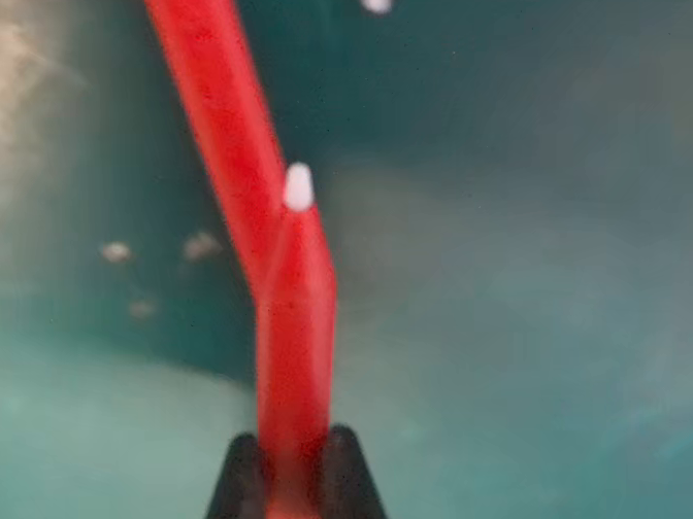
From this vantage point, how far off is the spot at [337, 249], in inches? Its depth is about 4.0 inches.
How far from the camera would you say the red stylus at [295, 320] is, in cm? Roughly 9.1 centimeters from the viewpoint.
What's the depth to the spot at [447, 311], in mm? 113 millimeters or so.
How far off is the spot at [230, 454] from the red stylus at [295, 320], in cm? I get 1.8 centimeters.
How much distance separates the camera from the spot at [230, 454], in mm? About 95 millimeters from the camera.
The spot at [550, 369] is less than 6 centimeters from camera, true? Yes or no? no
